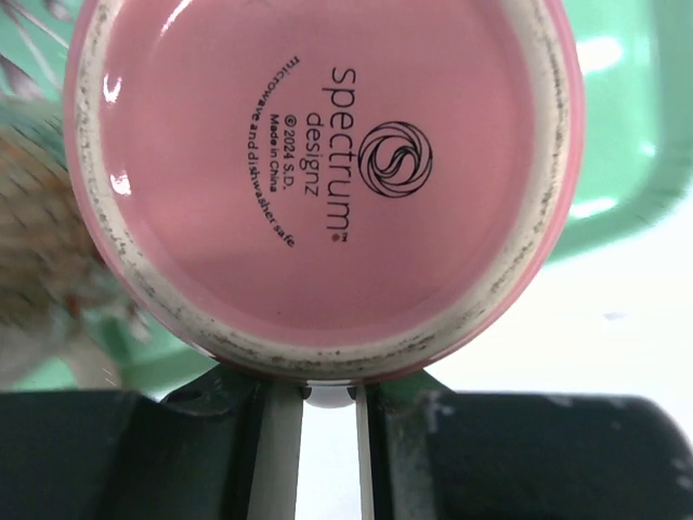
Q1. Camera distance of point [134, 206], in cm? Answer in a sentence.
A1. The camera sees point [134, 206] at a depth of 7.8 cm.

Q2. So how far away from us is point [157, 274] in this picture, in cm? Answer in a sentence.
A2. From where the picture was taken, point [157, 274] is about 8.0 cm away.

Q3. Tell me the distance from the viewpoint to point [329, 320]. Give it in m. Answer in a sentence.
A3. In this image, the depth of point [329, 320] is roughly 0.081 m.

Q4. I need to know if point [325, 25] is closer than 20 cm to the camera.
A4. yes

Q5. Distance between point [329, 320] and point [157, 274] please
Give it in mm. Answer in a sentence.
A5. Point [329, 320] and point [157, 274] sit about 33 mm from each other.

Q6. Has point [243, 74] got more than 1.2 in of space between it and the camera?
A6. yes

